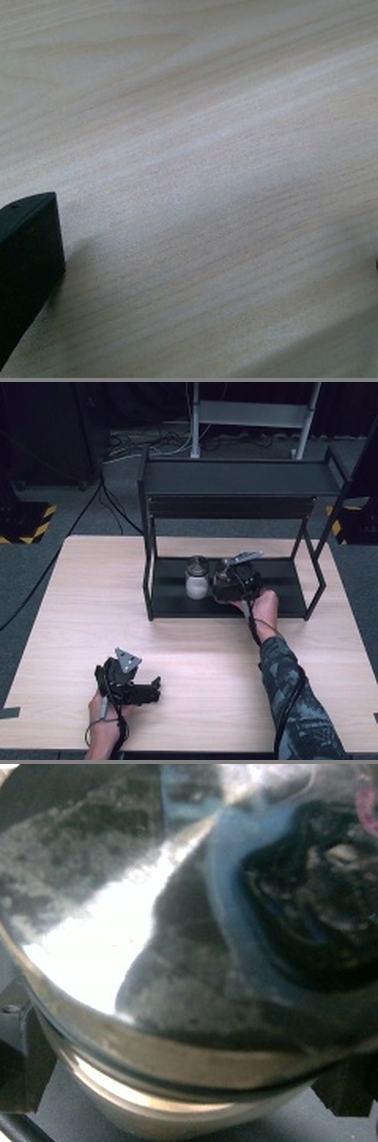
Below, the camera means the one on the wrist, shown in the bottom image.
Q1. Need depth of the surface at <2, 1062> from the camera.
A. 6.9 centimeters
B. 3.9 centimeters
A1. A

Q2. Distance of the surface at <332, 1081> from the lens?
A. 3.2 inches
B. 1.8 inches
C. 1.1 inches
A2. A

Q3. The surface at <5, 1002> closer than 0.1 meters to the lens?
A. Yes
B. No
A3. A

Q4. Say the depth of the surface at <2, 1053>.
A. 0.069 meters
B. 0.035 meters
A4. A

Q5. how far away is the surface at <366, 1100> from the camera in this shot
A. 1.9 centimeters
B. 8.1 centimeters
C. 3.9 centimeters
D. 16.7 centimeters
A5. B

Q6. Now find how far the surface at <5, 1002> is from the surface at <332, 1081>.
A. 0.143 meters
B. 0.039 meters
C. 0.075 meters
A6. C

